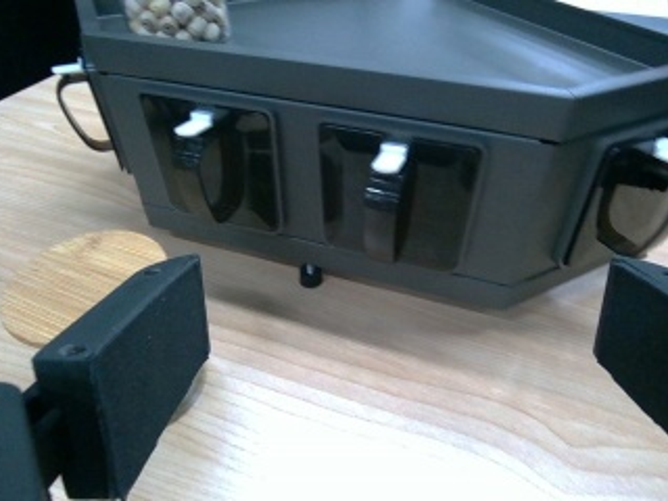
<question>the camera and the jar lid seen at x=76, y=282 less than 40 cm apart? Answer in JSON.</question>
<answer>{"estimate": true}</answer>
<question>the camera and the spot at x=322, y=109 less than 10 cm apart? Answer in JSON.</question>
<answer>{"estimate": false}</answer>
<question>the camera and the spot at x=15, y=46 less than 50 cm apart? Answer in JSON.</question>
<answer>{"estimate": false}</answer>
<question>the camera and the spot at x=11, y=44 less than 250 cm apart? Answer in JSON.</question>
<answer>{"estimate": true}</answer>
